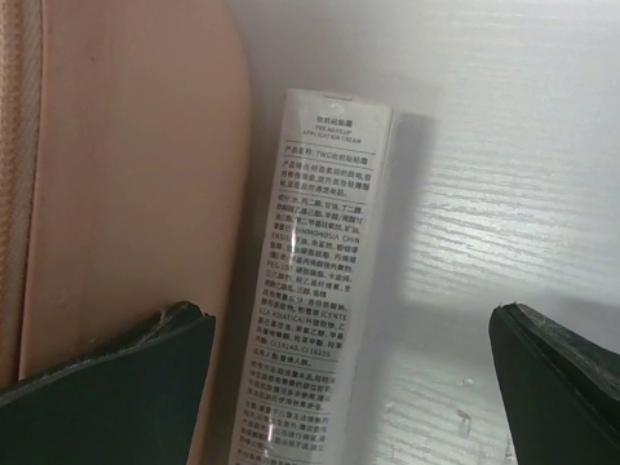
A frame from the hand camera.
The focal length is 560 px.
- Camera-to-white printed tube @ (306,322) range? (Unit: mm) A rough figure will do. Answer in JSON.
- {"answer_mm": 170}
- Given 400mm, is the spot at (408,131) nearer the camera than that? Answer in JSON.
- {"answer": true}
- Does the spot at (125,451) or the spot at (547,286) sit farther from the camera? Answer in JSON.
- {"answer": "spot at (547,286)"}
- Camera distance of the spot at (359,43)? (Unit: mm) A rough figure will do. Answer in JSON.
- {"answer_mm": 194}
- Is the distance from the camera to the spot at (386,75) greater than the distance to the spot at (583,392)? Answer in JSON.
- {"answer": true}
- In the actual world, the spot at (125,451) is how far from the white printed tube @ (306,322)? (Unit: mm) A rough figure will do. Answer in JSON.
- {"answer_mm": 77}
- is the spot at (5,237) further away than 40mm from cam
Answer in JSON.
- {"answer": true}
